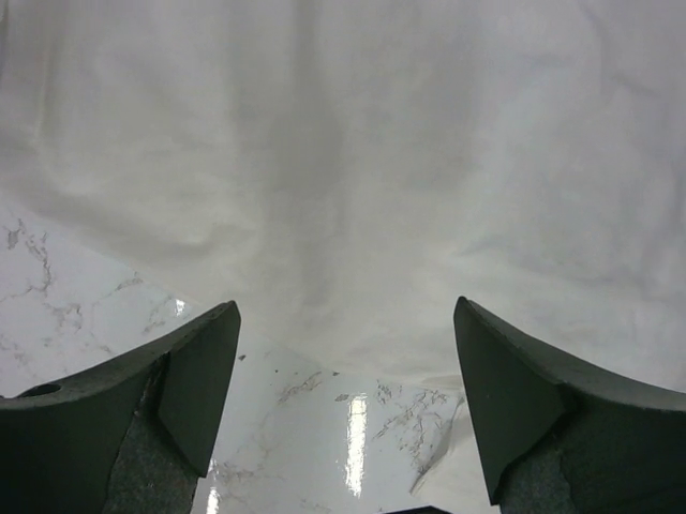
The range from the camera to the point at x=478, y=410 is 12.2 centimetres.
From the lens, the point at x=413, y=108 is about 26.4 centimetres away.
From where the picture was taken, the point at x=612, y=180 is about 31.5 centimetres away.
Relative to the camera, the point at x=535, y=44 sits at a depth of 26.7 centimetres.
